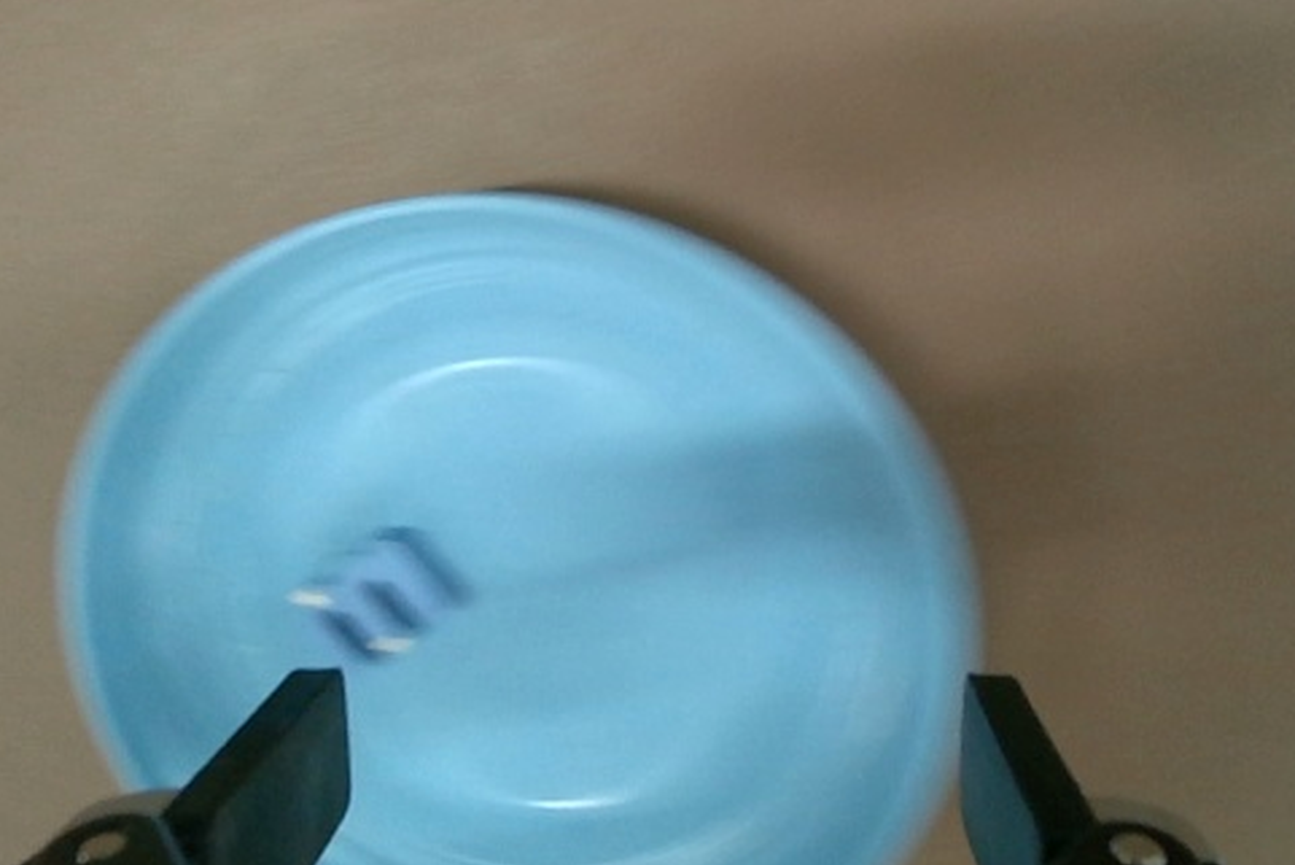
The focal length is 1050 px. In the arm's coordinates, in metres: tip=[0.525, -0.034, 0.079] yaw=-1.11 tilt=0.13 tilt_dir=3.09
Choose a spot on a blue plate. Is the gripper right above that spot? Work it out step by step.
Blue plate: pixel (739, 486)
Going straight down, the gripper lands at: (695, 537)
Offset right in the image: about 0.009 m
Offset up in the image: about 0.012 m
Image right, in the arm's axes = (cos(yaw), sin(yaw)) = (cos(-1.11), sin(-1.11)) = (0.445, -0.896)
Image up, in the arm's axes = (-sin(yaw), cos(yaw)) = (0.896, 0.445)
Move = offset right * image right + offset up * image up = 0.009 * (0.445, -0.896) + 0.012 * (0.896, 0.445) = (0.015, -0.003) m
Goal = tip + move = (0.525, -0.034) + (0.015, -0.003) = (0.540, -0.037) m
Length of the move = sqrt(0.015^2 + (-0.003)^2) = 0.015 m
Lined up (within 0.02 m)? 0.015 < 0.02, so yes
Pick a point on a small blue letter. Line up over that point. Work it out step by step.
Small blue letter: pixel (389, 594)
Going straight down, the gripper lands at: (695, 537)
Offset right in the image: about -0.072 m
Offset up in the image: about -0.011 m
Image right, in the arm's axes = (cos(yaw), sin(yaw)) = (cos(-1.11), sin(-1.11)) = (0.445, -0.896)
Image up, in the arm's axes = (-sin(yaw), cos(yaw)) = (0.896, 0.445)
Move = offset right * image right + offset up * image up = -0.072 * (0.445, -0.896) + (-0.011) * (0.896, 0.445) = (-0.042, 0.060) m
Goal = tip + move = (0.525, -0.034) + (-0.042, 0.060) = (0.483, 0.026) m
Length of the move = sqrt((-0.042)^2 + 0.060^2) = 0.073 m
Lined up to begin with (within 0.02 m)? 0.073 >= 0.02, so no
